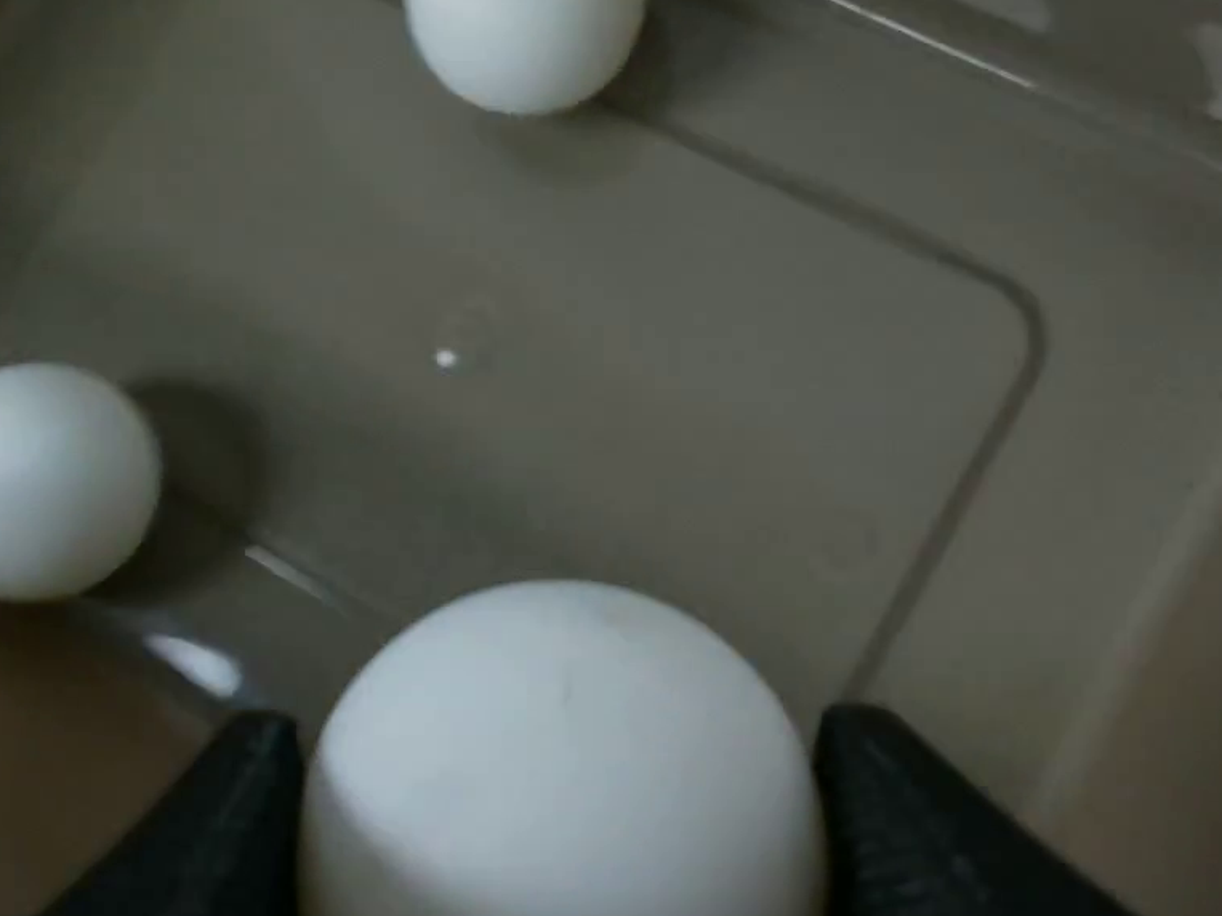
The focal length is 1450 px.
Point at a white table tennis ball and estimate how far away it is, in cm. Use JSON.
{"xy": [558, 836], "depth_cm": 9.5}
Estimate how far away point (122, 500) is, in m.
0.231
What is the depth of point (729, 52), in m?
0.246
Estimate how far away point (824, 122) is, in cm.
23.9
